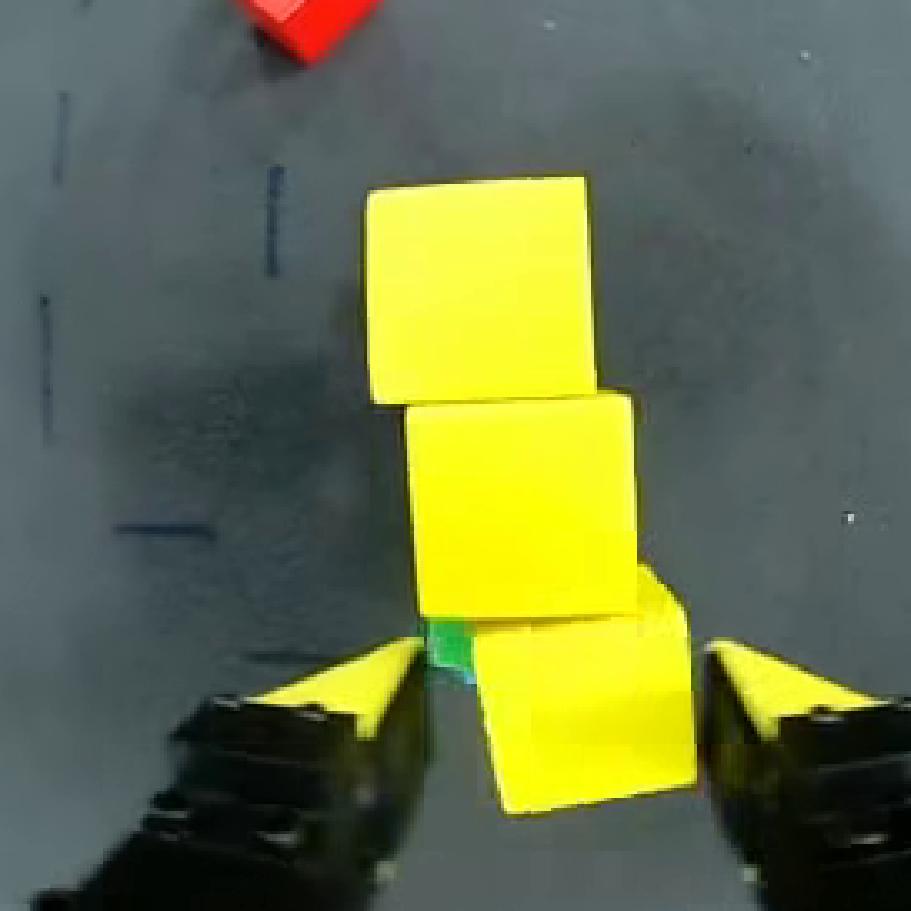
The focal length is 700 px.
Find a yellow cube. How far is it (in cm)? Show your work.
Position in the image: (475, 261)
Edges: (369, 296), (589, 286)
Size in pixels = sqrt((589 - 369)**2 + (296 - 286)**2) = 220 px
Physical size ~ 3.0 cm
Distance = focal length * physical size / size in pixels = 700 * 3.0 / 220 = 9.5 cm
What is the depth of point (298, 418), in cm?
18.0
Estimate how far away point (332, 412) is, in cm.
18.0
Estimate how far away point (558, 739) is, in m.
0.094
